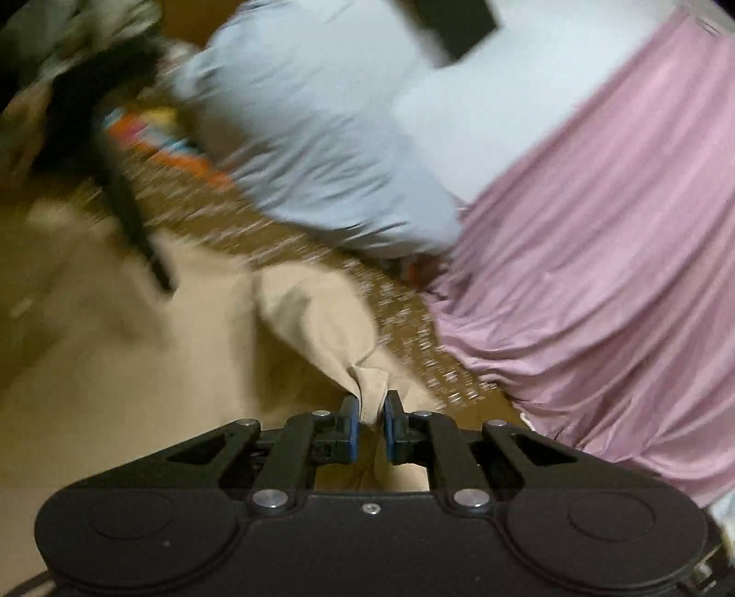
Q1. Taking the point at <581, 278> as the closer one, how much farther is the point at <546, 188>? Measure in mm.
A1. 182 millimetres

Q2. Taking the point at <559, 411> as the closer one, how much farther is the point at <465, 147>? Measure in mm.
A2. 427 millimetres

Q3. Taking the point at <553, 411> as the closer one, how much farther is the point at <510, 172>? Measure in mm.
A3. 216 millimetres

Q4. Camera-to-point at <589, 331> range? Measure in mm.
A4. 954 millimetres

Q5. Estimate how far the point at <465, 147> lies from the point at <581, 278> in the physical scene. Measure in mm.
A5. 892 millimetres

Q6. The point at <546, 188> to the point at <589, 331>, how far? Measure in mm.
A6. 572 millimetres

